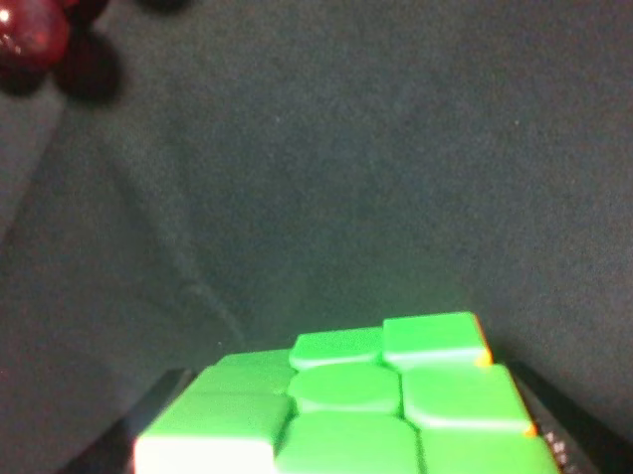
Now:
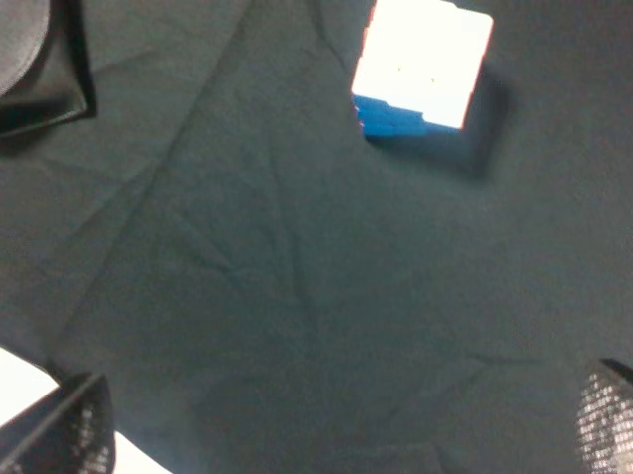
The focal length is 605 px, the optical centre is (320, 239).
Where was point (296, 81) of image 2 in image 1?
[135, 371]
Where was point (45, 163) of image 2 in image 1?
out of view
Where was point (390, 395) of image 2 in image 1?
out of view
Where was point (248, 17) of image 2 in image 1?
[19, 228]
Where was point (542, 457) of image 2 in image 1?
out of view
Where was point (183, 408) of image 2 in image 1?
out of view
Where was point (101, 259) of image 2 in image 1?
out of view
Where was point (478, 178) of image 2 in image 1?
out of view
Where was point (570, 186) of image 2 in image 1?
out of view
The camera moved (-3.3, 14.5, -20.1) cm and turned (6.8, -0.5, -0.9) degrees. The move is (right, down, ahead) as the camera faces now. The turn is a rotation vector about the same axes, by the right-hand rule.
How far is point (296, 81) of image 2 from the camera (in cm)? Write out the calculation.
Match in image 1: (135, 371)
Lens distortion: small
Without the rotation = (135, 371) rotated by (-6.8, 0.5, 0.9) degrees = (132, 445)
Shift in y = 445 - 81 = 364 px
Pixels from centre = 445 - 239 = 206 px
Depth = (focal length * move down - pixels from centre * move ahead) / shift = (605 * 14.5 - 206 * (-20.1)) / 364 = (8772.5 - (-4140.6)) / 364 = 12913.1 / 364 = 35.5 cm
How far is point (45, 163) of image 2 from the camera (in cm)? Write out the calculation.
Match in image 1: out of view, so can't triangulate
Estimated depth: about 36.5 cm
